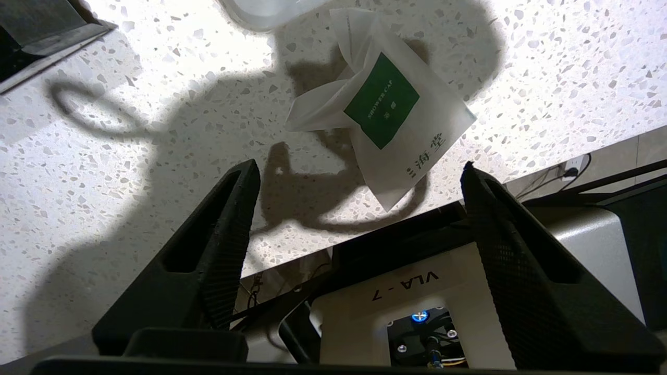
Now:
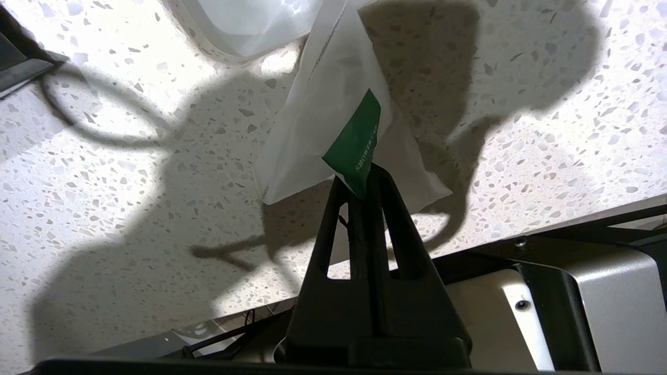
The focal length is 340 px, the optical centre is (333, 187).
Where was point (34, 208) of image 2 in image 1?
[69, 172]
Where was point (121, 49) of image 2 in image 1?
[164, 17]
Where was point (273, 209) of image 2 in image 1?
[288, 166]
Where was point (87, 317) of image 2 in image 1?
[107, 286]
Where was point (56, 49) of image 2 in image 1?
[107, 18]
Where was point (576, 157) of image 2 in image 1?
[544, 109]
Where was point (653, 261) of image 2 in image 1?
[617, 217]
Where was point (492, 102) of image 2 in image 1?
[473, 61]
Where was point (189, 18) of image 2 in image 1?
out of view
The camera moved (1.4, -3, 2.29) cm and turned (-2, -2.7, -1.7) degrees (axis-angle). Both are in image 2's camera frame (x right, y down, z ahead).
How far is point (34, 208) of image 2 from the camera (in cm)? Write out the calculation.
In image 1: (69, 172)
Lens distortion: small
Without the rotation = (69, 172) rotated by (2, 2.7, 1.7) degrees = (94, 153)
Disparity in x = 94 − 34 = 60 px
Pixels from centre = 94 − 333 = -239 px
Depth = (focal length × move right − pixels from centre × move ahead) ÷ disparity = (340 × 1.4 − (-239) × 2.29) ÷ 60 = (476 − (-547.31)) ÷ 60 = 1023.31 ÷ 60 = 17.1 cm
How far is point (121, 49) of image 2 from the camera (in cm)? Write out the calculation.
In image 1: (164, 17)
Lens distortion: small
Without the rotation = (164, 17) rotated by (2, 2.7, 1.7) degrees = (186, 1)
Disparity in x = 186 − 121 = 65 px
Pixels from centre = 186 − 333 = -147 px
Depth = (focal length × move right − pixels from centre × move ahead) ÷ disparity = (340 × 1.4 − (-147) × 2.29) ÷ 65 = (476 − (-336.63)) ÷ 65 = 812.63 ÷ 65 = 12.5 cm
